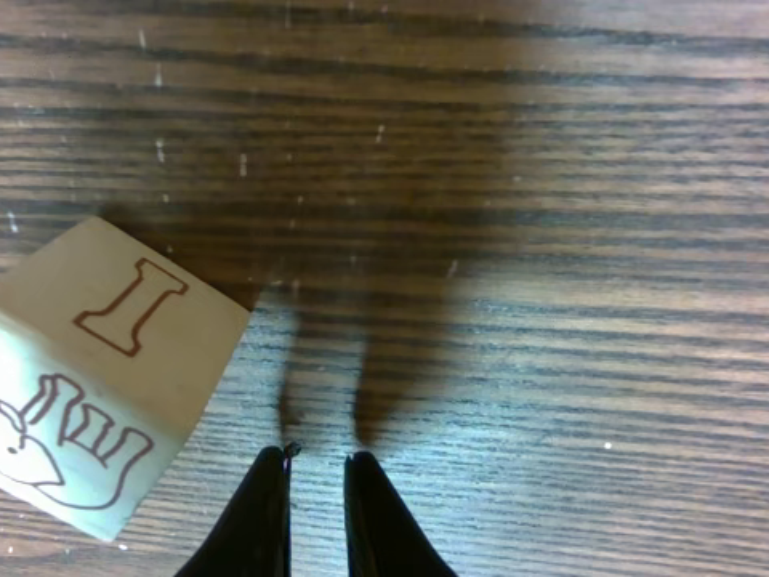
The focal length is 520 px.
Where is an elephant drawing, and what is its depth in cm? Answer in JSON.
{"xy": [56, 431], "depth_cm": 6.5}
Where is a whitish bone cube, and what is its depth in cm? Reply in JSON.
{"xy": [92, 342], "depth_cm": 6.5}
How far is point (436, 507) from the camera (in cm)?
10.6
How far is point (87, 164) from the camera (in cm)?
8.0
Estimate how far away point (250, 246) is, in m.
0.08
